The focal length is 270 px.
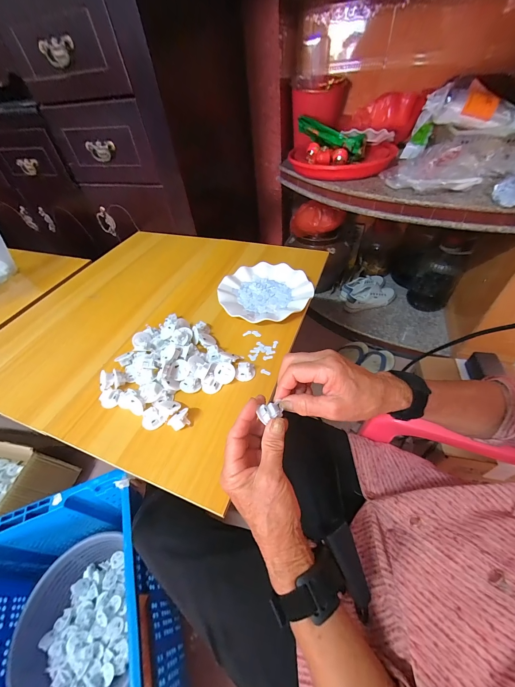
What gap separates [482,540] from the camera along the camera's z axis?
253mm

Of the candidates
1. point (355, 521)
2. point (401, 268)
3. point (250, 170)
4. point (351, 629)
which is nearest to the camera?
point (351, 629)

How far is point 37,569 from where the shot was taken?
0.696m

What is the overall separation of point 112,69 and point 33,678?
4.169ft

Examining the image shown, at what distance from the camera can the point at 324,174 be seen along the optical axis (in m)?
0.853

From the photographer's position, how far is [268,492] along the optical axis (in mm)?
255

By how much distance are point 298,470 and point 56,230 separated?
1248 mm

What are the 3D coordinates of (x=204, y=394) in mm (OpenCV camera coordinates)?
(-81, 79, 408)

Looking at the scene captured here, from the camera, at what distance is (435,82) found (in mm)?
1048

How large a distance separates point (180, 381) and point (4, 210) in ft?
3.936

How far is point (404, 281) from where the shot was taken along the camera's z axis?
1285 millimetres

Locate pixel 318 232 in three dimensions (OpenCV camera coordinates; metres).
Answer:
(0.250, -0.457, 1.094)

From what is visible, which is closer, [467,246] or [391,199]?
[391,199]

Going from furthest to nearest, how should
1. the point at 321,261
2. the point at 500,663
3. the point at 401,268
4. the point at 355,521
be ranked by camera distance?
the point at 401,268 > the point at 321,261 > the point at 355,521 > the point at 500,663

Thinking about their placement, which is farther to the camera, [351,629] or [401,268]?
[401,268]

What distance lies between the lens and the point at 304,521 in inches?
17.73

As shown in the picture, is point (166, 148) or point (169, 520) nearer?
point (169, 520)

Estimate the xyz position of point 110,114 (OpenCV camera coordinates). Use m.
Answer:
(-0.344, -0.536, 0.623)

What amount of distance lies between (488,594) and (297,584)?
15.8cm

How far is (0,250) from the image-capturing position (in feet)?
2.516

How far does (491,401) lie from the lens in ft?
1.036

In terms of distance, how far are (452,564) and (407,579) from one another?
4.5 centimetres

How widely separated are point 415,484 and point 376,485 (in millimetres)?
51
